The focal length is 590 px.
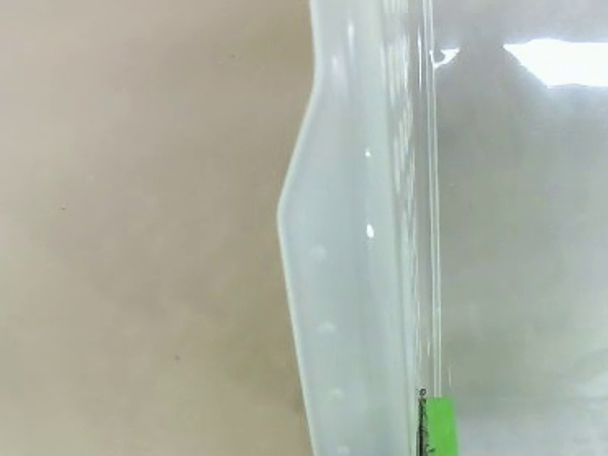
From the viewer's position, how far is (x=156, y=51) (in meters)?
0.152

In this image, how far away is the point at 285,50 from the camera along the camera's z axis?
0.486 ft

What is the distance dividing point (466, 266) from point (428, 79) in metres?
0.055

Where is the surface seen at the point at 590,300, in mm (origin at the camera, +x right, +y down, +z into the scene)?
(87, 22, 166)

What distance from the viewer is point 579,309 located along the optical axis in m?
0.167

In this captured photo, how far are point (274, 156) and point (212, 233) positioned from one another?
0.029 metres

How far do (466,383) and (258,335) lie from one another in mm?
67

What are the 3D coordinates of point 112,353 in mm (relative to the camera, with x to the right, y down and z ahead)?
(-62, 39, 182)

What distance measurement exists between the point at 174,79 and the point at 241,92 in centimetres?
1.9

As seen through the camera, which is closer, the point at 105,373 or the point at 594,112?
the point at 594,112

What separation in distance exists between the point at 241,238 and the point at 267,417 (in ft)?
0.200

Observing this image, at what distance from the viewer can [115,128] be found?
159 mm

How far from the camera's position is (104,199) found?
0.544 feet

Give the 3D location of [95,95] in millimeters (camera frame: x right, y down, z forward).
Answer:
(-58, -37, 157)

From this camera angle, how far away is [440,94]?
154 mm

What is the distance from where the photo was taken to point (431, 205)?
0.164 metres

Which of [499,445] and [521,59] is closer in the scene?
[521,59]

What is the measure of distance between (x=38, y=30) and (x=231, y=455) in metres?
0.148

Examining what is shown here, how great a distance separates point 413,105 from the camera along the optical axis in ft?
0.512

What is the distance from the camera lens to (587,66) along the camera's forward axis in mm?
147
